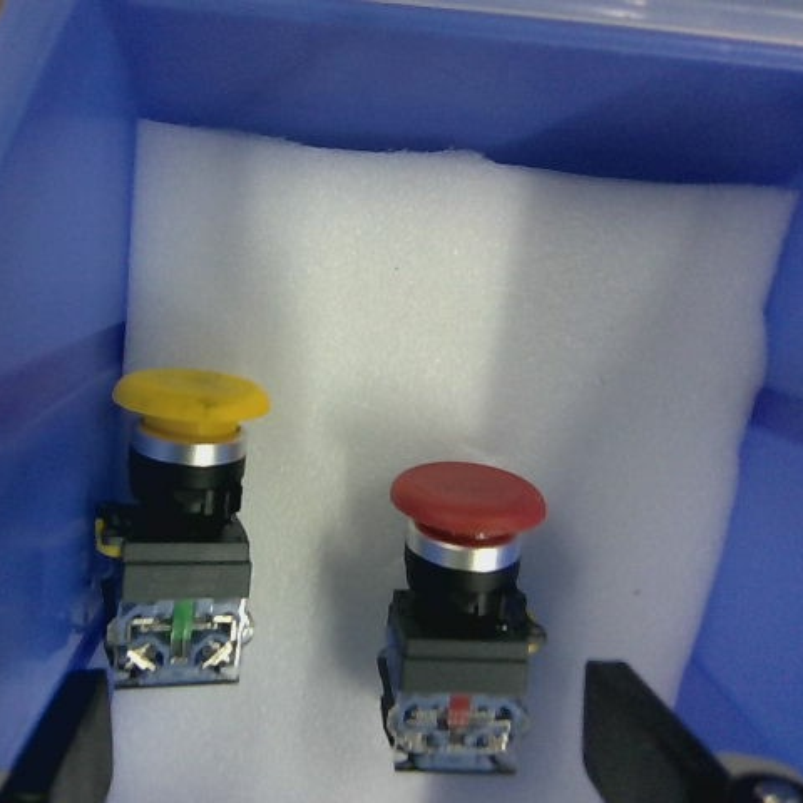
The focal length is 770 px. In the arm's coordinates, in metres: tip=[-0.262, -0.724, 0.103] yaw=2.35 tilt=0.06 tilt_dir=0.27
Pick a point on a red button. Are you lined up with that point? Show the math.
Red button: pixel (460, 502)
Where the gripper would land: (332, 560)
Offset right in the image ≈ 0.032 m
Offset up in the image ≈ 0.028 m
Image right, in the arm's axes = (cos(yaw), sin(yaw)) = (cos(2.35), sin(2.35)) = (-0.703, 0.711)
Image up, in the arm's axes = (-sin(yaw), cos(yaw)) = (-0.711, -0.703)
Move = offset right · image right + offset up · image up = 0.032 · (-0.703, 0.711) + 0.028 · (-0.711, -0.703) = (-0.042, 0.003) m
Goal = tip + move = (-0.262, -0.724) + (-0.042, 0.003) = (-0.304, -0.721) m
Length of the move = √((-0.042)² + 0.003²) = 0.042 m
Lined up (within 0.02 m)? 0.042 ≥ 0.02, so no
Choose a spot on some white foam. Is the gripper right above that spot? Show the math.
White foam: pixel (551, 327)
Where the gripper would land: (332, 560)
Offset right in the image ≈ 0.062 m
Offset up in the image ≈ 0.070 m
Image right, in the arm's axes = (cos(yaw), sin(yaw)) = (cos(2.35), sin(2.35)) = (-0.703, 0.711)
Image up, in the arm's axes = (-sin(yaw), cos(yaw)) = (-0.711, -0.703)
Move = offset right · image right + offset up · image up = 0.062 · (-0.703, 0.711) + 0.070 · (-0.711, -0.703) = (-0.093, -0.005) m
Goal = tip + move = (-0.262, -0.724) + (-0.093, -0.005) = (-0.355, -0.729) m
Length of the move = √((-0.093)² + (-0.005)²) = 0.093 m
Lined up (within 0.02 m)? 0.093 ≥ 0.02, so no
